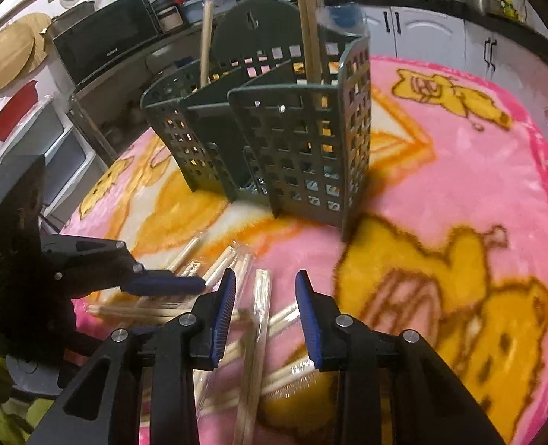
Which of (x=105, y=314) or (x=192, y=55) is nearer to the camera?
(x=105, y=314)

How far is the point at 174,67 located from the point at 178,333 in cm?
114.8

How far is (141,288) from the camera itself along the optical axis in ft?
0.405

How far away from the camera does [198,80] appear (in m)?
0.192

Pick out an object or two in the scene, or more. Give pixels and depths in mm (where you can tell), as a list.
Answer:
- caddy [286,143]: 123 mm
- microwave [107,47]

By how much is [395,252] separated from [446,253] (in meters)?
0.041

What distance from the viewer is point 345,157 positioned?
10.9cm

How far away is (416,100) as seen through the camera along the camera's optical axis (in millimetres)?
240

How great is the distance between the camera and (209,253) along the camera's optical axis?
182mm

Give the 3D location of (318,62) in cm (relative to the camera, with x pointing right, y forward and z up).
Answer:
(3.2, 12.7, 11.0)

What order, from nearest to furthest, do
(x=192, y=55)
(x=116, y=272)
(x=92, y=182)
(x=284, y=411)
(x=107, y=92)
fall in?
(x=284, y=411), (x=116, y=272), (x=92, y=182), (x=107, y=92), (x=192, y=55)

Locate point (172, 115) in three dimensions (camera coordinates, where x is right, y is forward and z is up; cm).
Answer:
(-7.9, 15.2, 8.4)

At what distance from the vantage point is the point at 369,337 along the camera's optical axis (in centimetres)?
6.6

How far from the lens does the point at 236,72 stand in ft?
0.526

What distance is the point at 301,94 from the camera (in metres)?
0.090

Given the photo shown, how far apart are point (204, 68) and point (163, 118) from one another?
62 mm

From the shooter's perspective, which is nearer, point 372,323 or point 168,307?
point 372,323

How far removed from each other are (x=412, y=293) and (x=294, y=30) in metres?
0.194
